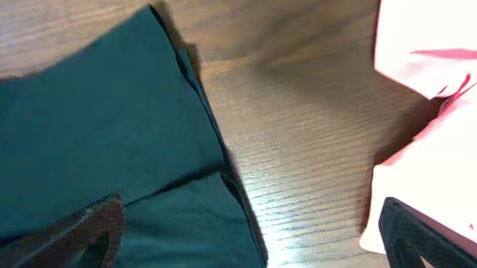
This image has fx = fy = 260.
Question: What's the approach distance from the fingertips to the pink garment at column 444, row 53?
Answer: ~131 millimetres

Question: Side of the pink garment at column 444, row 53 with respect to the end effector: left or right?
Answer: Right

